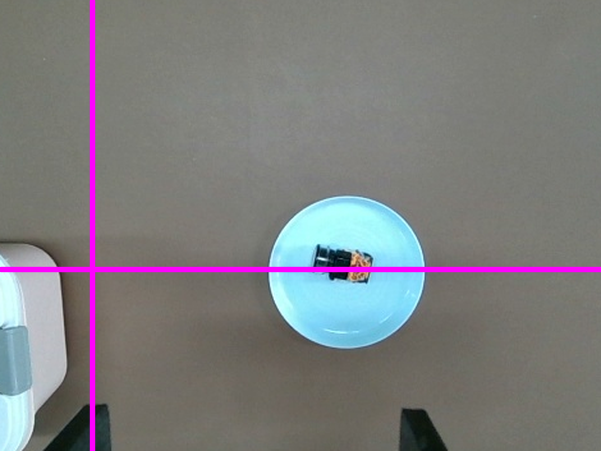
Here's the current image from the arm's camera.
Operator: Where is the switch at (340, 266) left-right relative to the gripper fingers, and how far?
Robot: right: 7.1cm
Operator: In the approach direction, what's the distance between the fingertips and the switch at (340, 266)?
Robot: 41.3cm
